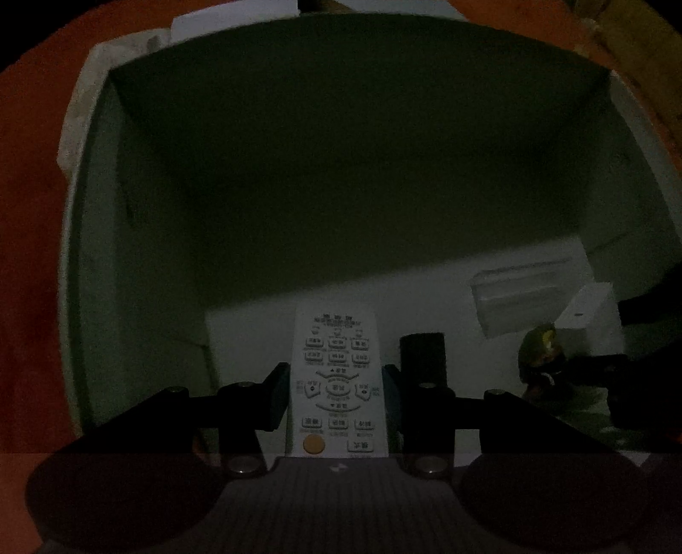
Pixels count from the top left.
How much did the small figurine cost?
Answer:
The price cannot be determined from the photo.
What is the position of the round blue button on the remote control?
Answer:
The round button is orange, not blue; it is near the gripper end.
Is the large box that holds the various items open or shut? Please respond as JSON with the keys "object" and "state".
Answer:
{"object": "large box", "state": "open"}
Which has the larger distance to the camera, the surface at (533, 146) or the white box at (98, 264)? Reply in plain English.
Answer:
My answer is the surface at (533, 146).
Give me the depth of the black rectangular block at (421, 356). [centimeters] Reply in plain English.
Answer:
Its depth is about 19.2 cm.
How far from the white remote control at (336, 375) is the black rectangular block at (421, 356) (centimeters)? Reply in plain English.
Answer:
I get 6.7 cm.
